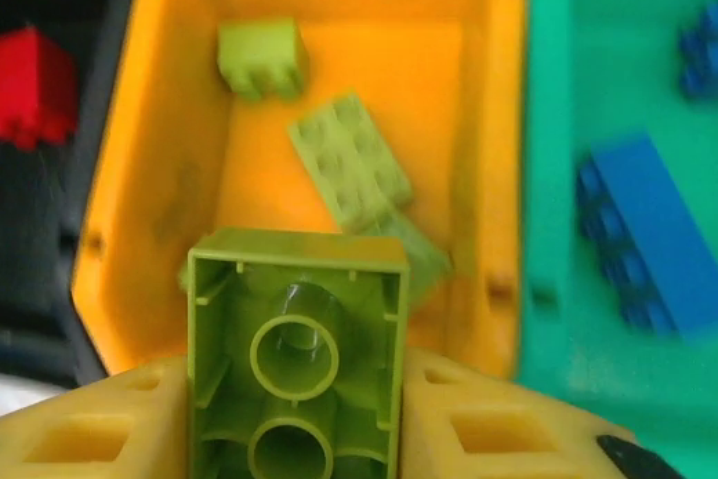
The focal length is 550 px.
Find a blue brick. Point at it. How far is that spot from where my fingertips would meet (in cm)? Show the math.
Where the fingertips would meet: at (285, 380), depth: about 9.3 cm
Blue brick: at (666, 253), depth: about 16.6 cm
Ahead = object depth - fingertip depth = 16.6 - 9.3 = 7.3 cm
Right of the fingertips: about 11.8 cm
Down from the fingertips: about -1.1 cm
Distance = sqrt(ahead^2 + right^2 + down^2) = sqrt(7.3^2 + 11.8^2 + (-1.1)^2) = 13.9 cm
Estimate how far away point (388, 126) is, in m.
0.23
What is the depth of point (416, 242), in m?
0.20
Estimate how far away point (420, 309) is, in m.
0.21
